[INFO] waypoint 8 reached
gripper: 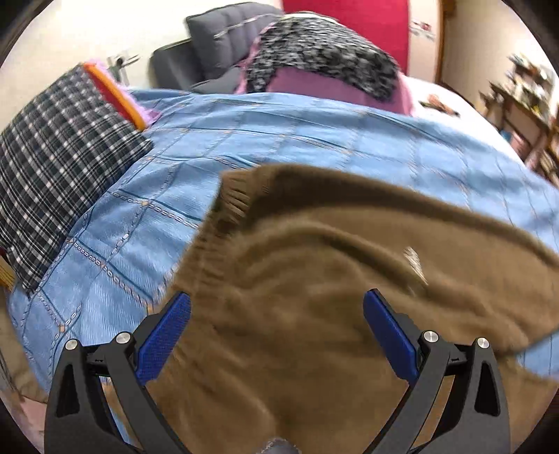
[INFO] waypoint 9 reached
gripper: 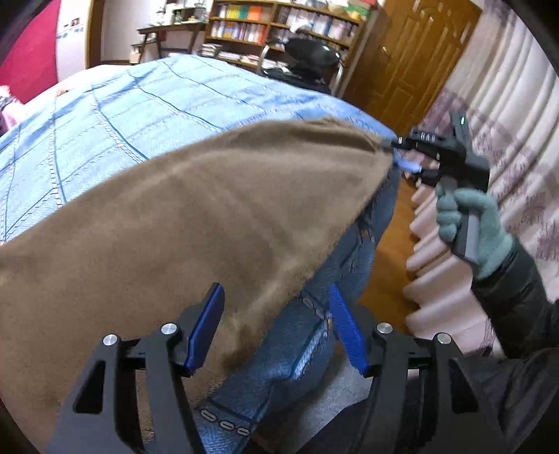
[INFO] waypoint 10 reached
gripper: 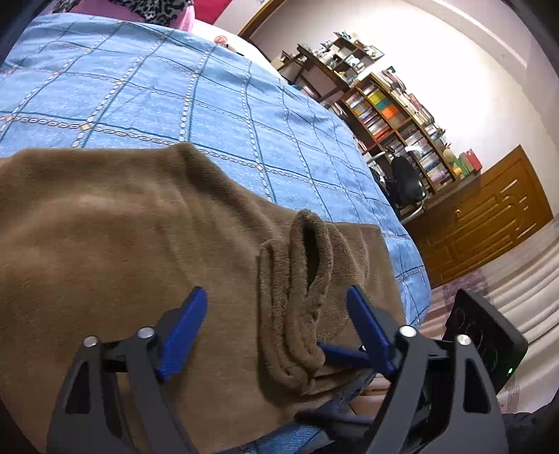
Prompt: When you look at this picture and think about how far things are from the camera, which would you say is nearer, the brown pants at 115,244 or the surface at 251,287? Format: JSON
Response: {"value": "brown pants at 115,244"}

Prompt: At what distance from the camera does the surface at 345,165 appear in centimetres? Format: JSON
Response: {"value_cm": 61.7}

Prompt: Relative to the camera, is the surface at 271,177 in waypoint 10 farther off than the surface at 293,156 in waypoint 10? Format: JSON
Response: {"value": false}

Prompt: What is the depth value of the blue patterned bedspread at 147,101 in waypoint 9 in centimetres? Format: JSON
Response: {"value_cm": 34.4}

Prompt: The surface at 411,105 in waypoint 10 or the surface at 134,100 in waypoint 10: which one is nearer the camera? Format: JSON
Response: {"value": "surface at 134,100 in waypoint 10"}

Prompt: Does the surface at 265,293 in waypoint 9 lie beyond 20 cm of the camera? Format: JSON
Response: {"value": false}

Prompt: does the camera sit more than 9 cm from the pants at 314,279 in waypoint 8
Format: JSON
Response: {"value": true}

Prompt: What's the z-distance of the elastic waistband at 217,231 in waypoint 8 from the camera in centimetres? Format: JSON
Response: {"value_cm": 23.2}

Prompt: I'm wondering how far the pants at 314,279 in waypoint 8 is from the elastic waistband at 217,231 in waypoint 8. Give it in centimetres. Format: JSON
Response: {"value_cm": 11.8}

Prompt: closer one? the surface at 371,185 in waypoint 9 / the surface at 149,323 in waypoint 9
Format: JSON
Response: {"value": "surface at 149,323 in waypoint 9"}

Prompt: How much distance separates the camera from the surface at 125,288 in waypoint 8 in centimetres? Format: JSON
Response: {"value_cm": 22.1}

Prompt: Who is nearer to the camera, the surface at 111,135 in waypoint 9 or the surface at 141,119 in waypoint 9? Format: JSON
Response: {"value": "surface at 111,135 in waypoint 9"}

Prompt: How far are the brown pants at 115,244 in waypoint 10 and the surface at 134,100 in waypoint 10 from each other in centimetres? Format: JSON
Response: {"value_cm": 23.9}

